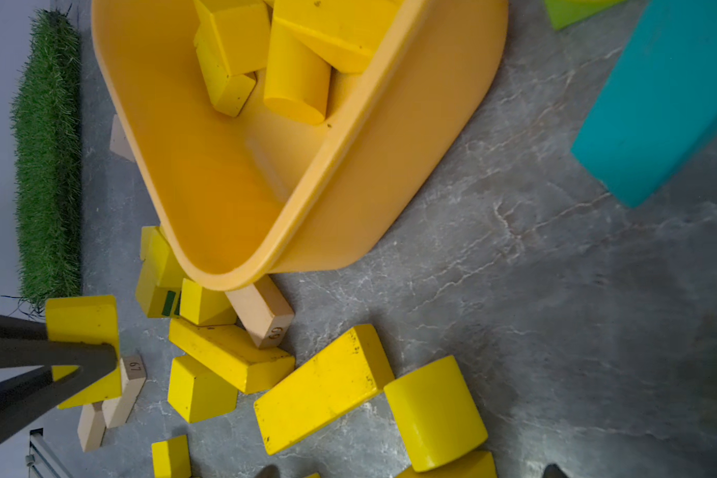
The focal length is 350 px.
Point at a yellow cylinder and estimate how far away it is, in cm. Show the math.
Position in the image: (433, 413)
Opposite edges: (399, 430), (472, 398)
Apparent size = sqrt((472 - 399)^2 + (430 - 398)^2) = 80 px
Real size ≈ 2.9 cm
Distance = focal length * real size / apparent size = 350 * 2.9 / 80 = 12.7 cm
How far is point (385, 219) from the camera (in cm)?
14.6
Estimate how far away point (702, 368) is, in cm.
10.2
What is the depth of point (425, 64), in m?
0.10
